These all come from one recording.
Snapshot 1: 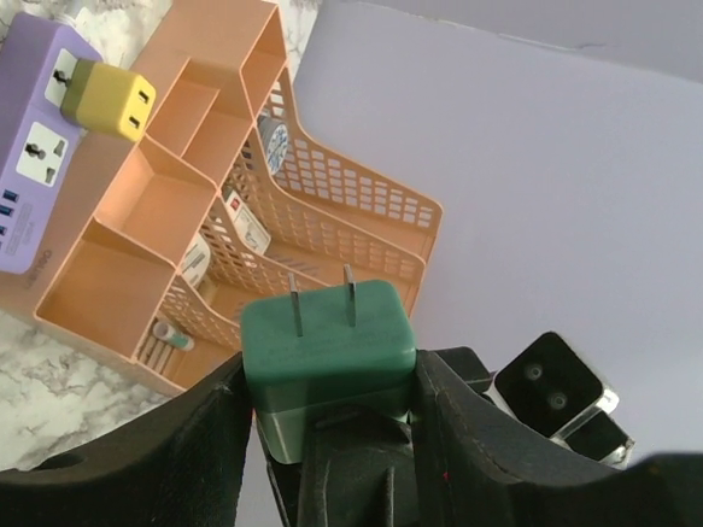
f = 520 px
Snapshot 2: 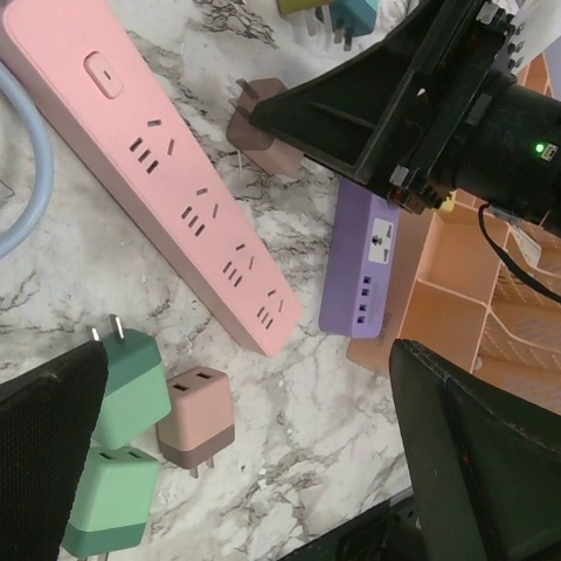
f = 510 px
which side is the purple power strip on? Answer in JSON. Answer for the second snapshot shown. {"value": "right"}
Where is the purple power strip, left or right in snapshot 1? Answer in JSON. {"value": "left"}
